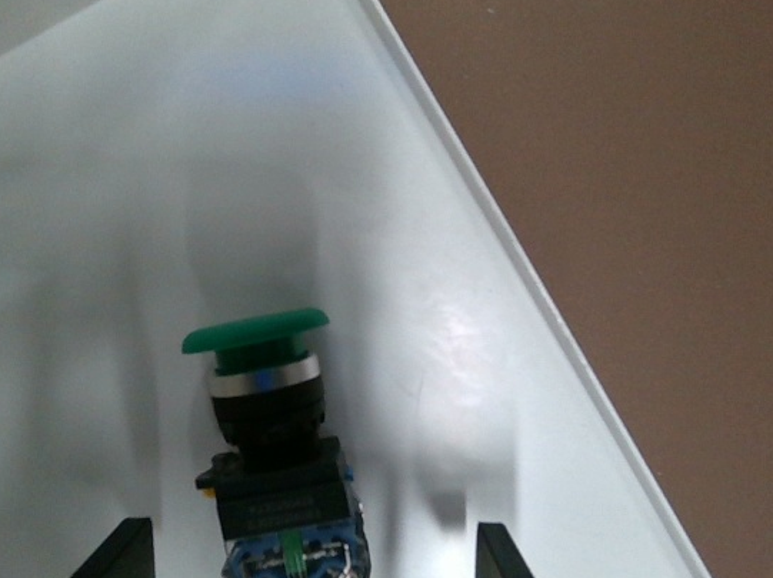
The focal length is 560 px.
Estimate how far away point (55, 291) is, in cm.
17.8
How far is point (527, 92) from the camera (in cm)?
19.6
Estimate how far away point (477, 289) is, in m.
0.18
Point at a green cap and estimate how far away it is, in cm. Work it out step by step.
Location: (256, 343)
Endpoints: (252, 319), (261, 366)
Apparent span = √((261 - 252)² + (366 - 319)²) = 48 px
Real span ≈ 1.3 cm
Distance = focal length · real span / apparent span = 560 · 1.3 / 48 = 15.2 cm
